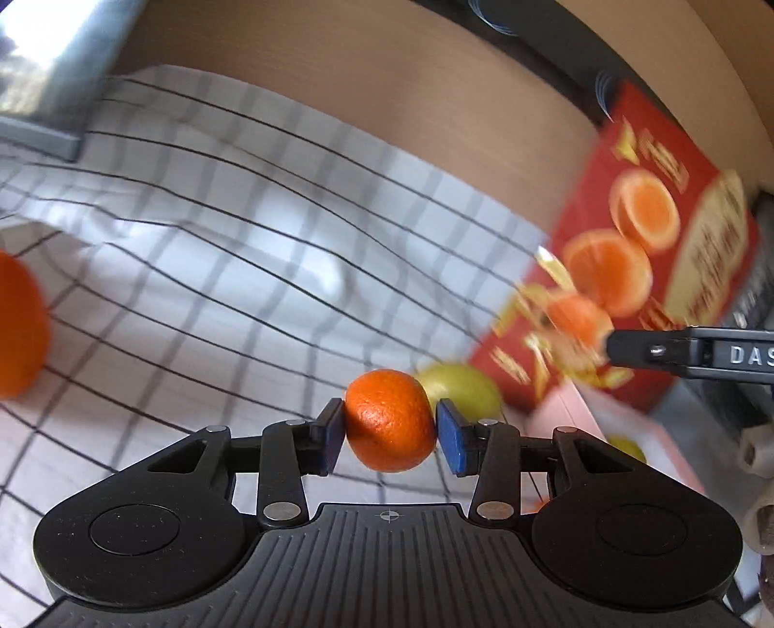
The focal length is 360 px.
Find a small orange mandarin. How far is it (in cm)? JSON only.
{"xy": [389, 420], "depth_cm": 12.6}
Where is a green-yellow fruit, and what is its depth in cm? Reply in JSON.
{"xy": [464, 392], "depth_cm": 23.2}
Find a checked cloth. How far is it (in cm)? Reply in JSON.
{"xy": [193, 270], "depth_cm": 22.8}
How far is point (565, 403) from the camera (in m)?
0.288
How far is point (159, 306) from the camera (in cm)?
21.8
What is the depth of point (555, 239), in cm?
30.1
